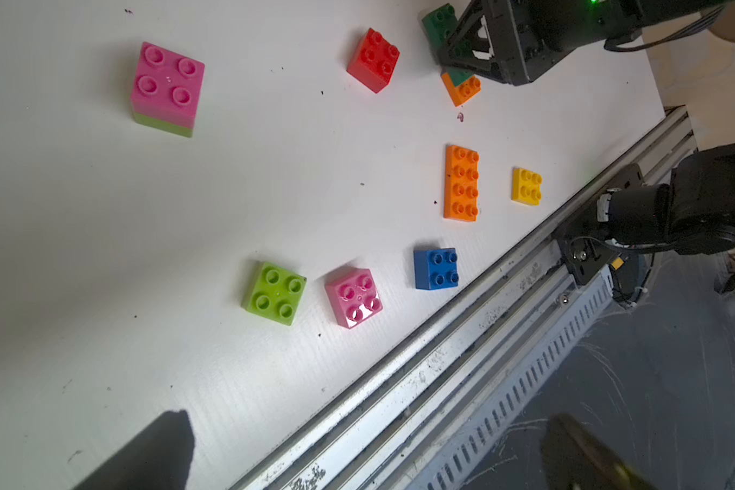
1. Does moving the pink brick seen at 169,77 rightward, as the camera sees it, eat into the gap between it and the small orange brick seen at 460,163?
yes
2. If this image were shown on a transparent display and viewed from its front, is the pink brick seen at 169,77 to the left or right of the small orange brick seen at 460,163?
left
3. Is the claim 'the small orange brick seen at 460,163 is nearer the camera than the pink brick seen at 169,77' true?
no
